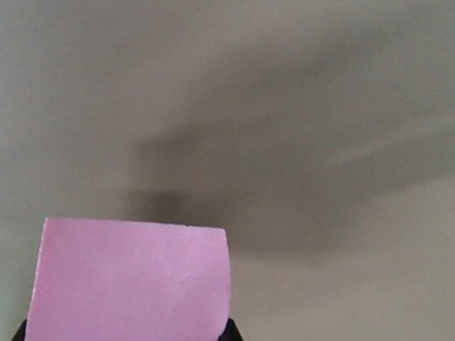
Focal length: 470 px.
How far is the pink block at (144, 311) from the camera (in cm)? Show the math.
True size ≈ 5.6 cm
Edge pixels: (30, 306), (227, 315)
Size in pixels = sqrt((227 - 30)^2 + (315 - 306)^2) = 197 px
Depth = focal length * true size / size in pixels = 470 * 5.6 / 197 = 13.4 cm
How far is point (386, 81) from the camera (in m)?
0.163
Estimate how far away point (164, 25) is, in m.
0.156
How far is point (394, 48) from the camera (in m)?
0.155
